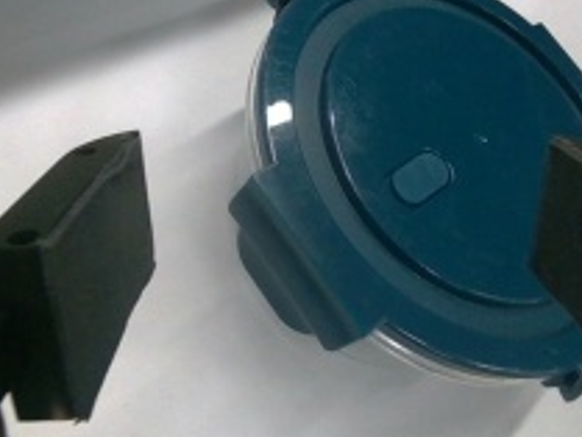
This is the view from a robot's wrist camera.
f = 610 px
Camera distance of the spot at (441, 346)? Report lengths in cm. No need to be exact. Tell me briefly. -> Somewhere near 16 cm.
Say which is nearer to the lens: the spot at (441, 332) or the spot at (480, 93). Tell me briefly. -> The spot at (441, 332).
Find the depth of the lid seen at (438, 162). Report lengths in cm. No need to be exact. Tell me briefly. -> Maybe 18 cm.
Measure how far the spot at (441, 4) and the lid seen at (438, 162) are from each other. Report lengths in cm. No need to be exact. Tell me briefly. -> Around 7 cm, point to point.
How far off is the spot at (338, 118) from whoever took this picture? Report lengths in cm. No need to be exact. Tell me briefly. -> 17 cm or so.
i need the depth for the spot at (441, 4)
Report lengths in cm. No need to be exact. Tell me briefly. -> The spot at (441, 4) sits about 22 cm away.
